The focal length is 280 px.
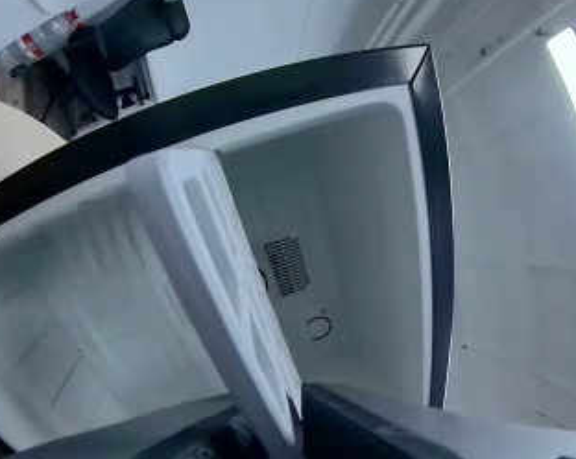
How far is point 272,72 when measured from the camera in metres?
0.130

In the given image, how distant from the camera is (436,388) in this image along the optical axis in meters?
0.226

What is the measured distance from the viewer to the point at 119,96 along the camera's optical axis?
6.089ft

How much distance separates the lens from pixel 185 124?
0.431 ft

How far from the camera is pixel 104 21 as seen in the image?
1353mm

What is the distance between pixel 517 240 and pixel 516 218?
220mm

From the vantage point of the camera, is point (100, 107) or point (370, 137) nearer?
point (370, 137)

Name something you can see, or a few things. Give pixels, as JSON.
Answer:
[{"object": "shelf", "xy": [231, 292]}]

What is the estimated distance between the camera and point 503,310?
2566 millimetres

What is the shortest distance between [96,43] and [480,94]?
3.083 metres

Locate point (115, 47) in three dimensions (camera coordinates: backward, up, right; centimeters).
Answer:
(-149.3, 121.4, -111.2)

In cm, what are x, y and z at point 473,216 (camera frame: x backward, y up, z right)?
(-278.3, 17.1, 205.8)

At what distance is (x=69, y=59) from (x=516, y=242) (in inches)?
152.37

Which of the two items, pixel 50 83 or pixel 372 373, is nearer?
pixel 372 373

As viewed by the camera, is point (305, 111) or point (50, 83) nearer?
point (305, 111)

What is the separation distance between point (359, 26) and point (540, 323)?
3408 millimetres

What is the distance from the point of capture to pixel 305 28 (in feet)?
7.455

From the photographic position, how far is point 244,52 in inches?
92.13
